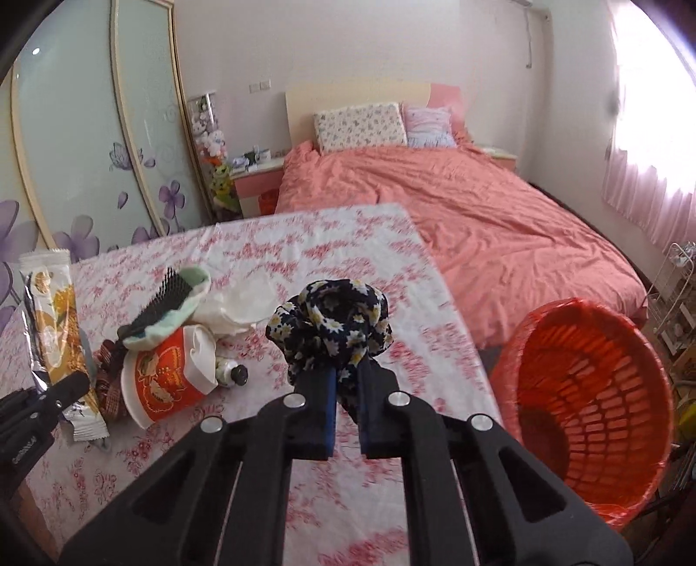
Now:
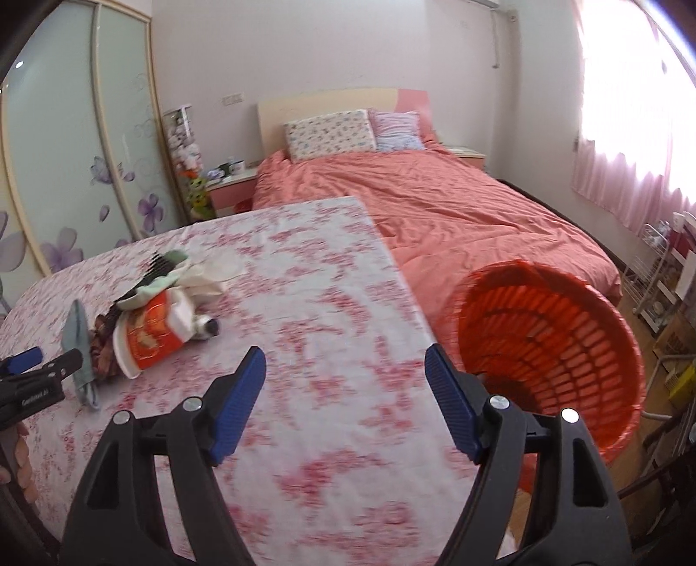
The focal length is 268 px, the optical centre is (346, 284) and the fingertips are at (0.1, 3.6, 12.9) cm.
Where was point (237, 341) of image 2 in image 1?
[270, 393]
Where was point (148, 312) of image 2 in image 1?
[160, 358]
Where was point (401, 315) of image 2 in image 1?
[463, 371]
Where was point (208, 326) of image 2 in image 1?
[233, 374]
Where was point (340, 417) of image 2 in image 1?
[393, 497]
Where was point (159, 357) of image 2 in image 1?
[176, 409]
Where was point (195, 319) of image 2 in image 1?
[217, 365]
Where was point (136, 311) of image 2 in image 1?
[146, 353]
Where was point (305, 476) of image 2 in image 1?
[352, 556]
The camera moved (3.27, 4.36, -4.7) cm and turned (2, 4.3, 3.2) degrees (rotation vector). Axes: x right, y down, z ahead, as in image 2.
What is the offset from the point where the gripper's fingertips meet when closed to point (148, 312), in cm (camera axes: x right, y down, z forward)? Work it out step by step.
Match in image 1: (160, 358)
Lens distortion: too large to triangulate
Estimated depth ≈ 19.5 cm
Right of the camera ≈ -18.0 cm
Down from the camera ≈ 2.6 cm
Offset = (right, down, depth) − fingertips = (-18.0, 2.6, 19.5) − (0.1, 3.6, 12.9) = (-18.1, -1.0, 6.6) cm
Would the fingertips close on that exact spot? no
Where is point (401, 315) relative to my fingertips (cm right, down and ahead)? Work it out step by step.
Match in image 1: (463, 371)
Lens distortion: too large to triangulate
Estimated depth ≈ 24.8 cm
Right of the camera = (x − centre x) × depth / focal length = (401 − 346) × 24.8 / 268 = 5.1 cm
Down from the camera = (y − centre y) × depth / focal length = (315 − 284) × 24.8 / 268 = 2.9 cm
Offset = (right, down, depth) − fingertips = (5.1, 2.9, 24.8) − (0.1, 3.6, 12.9) = (5.0, -0.7, 11.9) cm
Would the fingertips close on that exact spot? no
